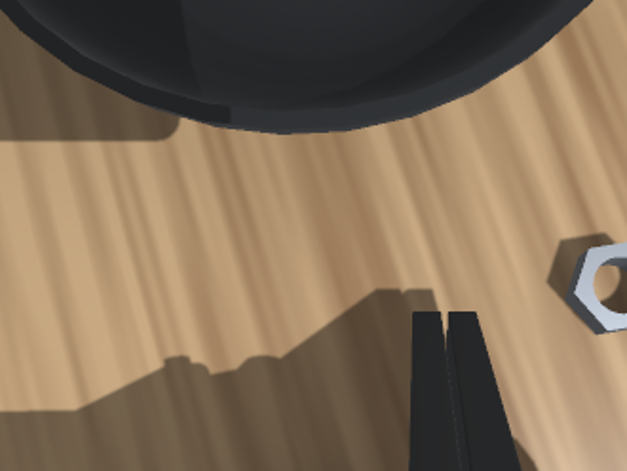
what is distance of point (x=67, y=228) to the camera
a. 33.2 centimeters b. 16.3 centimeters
b.
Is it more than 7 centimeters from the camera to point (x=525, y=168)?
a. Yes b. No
a.
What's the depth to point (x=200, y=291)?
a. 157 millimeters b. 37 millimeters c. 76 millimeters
a.
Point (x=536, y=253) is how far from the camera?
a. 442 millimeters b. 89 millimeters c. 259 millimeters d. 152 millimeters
d.
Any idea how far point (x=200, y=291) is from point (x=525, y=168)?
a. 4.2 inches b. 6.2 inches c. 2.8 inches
c.
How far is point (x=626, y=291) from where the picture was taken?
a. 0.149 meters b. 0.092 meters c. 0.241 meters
a.
